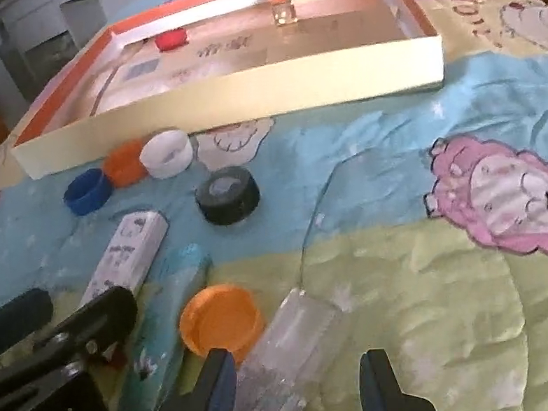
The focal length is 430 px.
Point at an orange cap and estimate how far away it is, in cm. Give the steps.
Pixel: (221, 318)
Opposite edges: (198, 355), (245, 289)
Size in pixels = √((245 − 198)² + (355 − 289)²) = 81 px
Real size ≈ 3.0 cm
Depth = focal length × real size ÷ size in pixels = 430 × 3.0 ÷ 81 = 15.9 cm
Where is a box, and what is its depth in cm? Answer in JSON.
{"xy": [345, 11], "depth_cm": 32.5}
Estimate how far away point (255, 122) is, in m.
0.247
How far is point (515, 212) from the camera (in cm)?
16.5
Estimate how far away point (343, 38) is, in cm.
29.1
